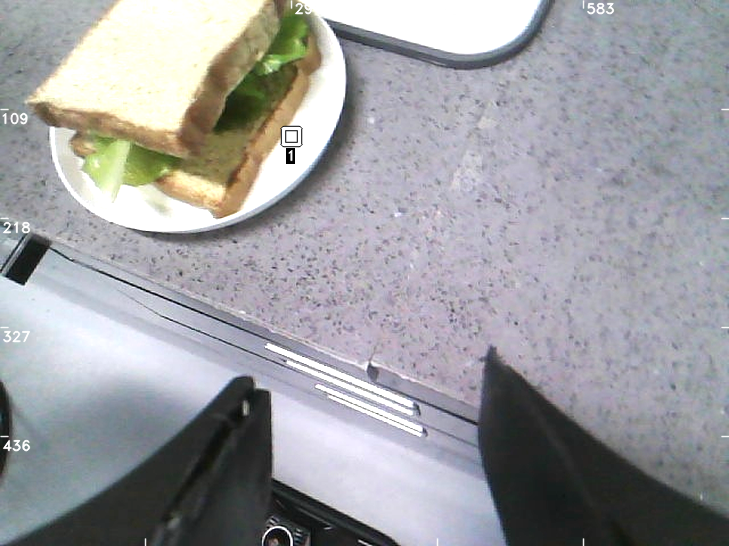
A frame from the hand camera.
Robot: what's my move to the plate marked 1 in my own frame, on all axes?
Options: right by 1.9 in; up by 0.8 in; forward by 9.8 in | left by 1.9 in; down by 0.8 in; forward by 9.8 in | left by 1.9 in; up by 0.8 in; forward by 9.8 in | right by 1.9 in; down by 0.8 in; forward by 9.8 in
left by 1.9 in; up by 0.8 in; forward by 9.8 in
